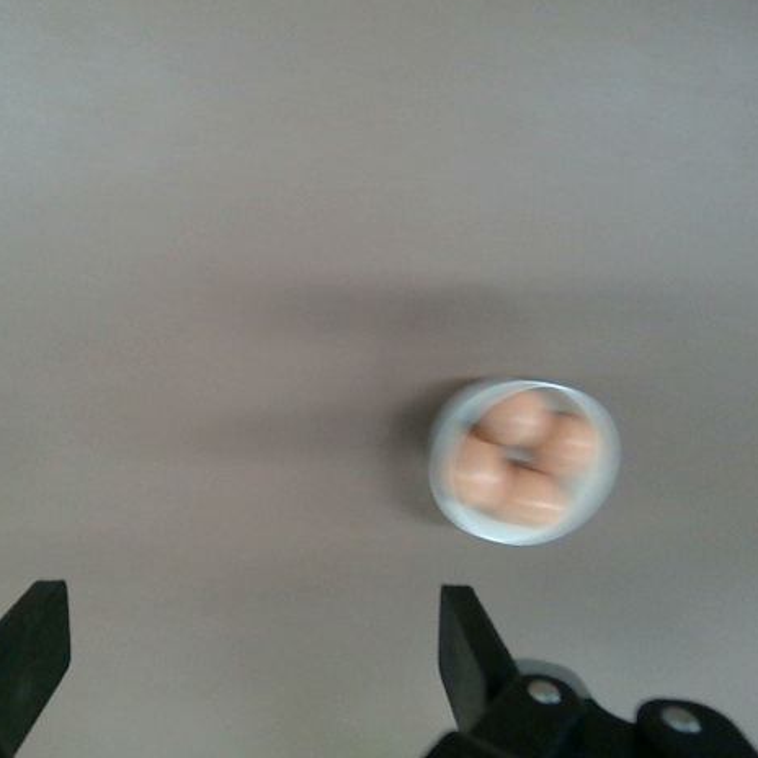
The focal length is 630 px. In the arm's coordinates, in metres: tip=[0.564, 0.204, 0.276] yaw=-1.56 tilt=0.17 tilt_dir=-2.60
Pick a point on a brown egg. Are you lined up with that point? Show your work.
Brown egg: pixel (567, 448)
Where the gripper would land: (244, 350)
Offset right in the image ~ 0.213 m
Offset up in the image ~ -0.064 m
Image right, in the arm's axes = (cos(yaw), sin(yaw)) = (cos(-1.56), sin(-1.56)) = (0.011, -1.000)
Image up, in the arm's axes = (-sin(yaw), cos(yaw)) = (1.000, 0.011)
Move = offset right * image right + offset up * image up = 0.213 * (0.011, -1.000) + (-0.064) * (1.000, 0.011) = (-0.062, -0.214) m
New position = tip + move = (0.564, 0.204) + (-0.062, -0.214) = (0.502, -0.010) m
Distance to move = sqrt((-0.062)**2 + (-0.214)**2) = 0.223 m
Lined up (within 0.02 m)? 0.223 >= 0.02, so no
